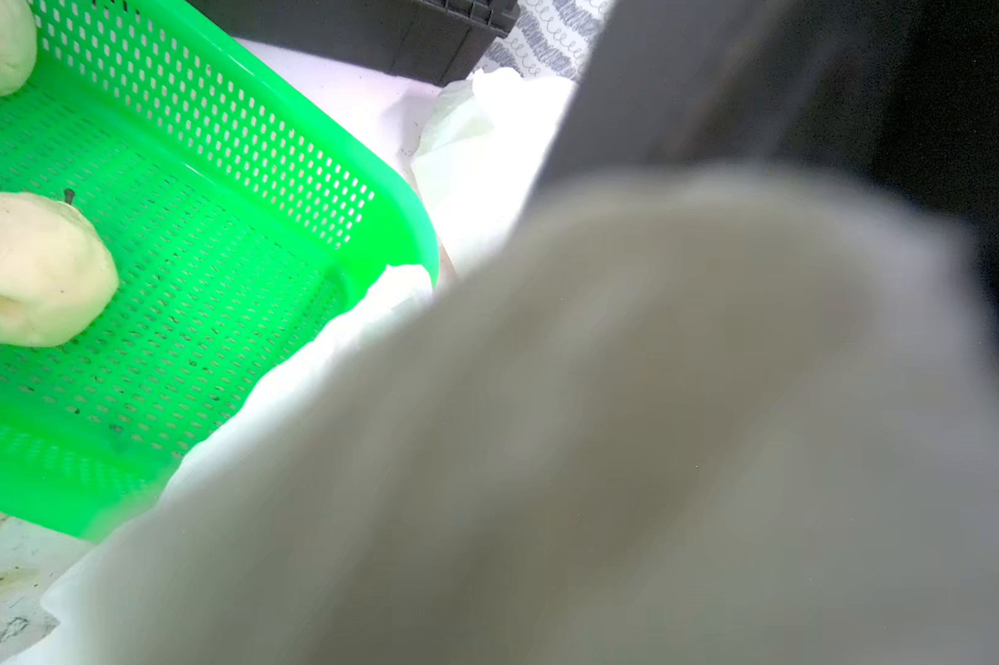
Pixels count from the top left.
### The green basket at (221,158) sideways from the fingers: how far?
Left by 19.9 cm.

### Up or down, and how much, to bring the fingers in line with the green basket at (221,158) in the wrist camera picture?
Up by 7.2 cm.

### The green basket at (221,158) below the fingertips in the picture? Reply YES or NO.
NO.

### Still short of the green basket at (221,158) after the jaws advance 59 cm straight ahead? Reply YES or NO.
NO.

